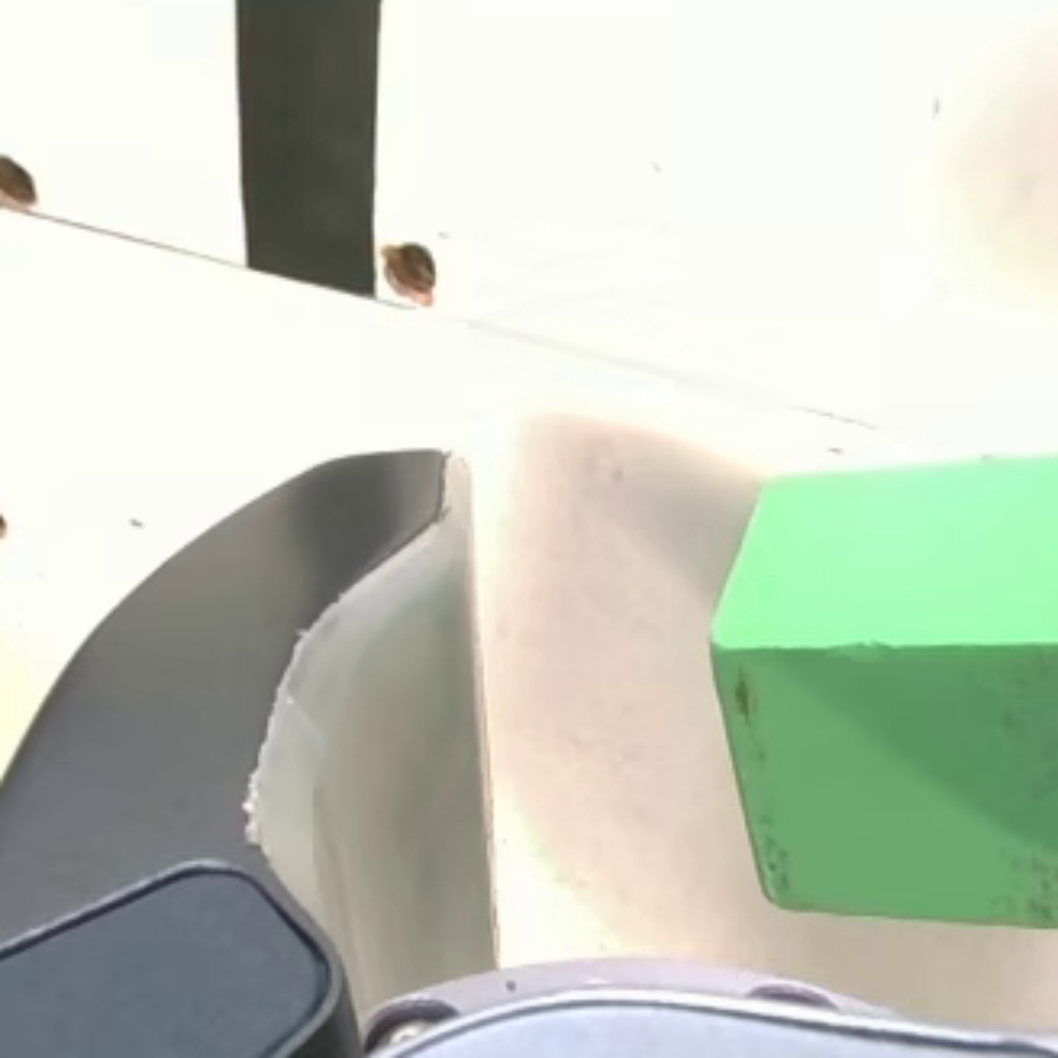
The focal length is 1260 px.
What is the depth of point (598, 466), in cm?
17.7
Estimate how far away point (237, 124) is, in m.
0.168
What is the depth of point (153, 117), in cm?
17.2
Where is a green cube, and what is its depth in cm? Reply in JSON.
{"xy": [908, 627], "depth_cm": 13.0}
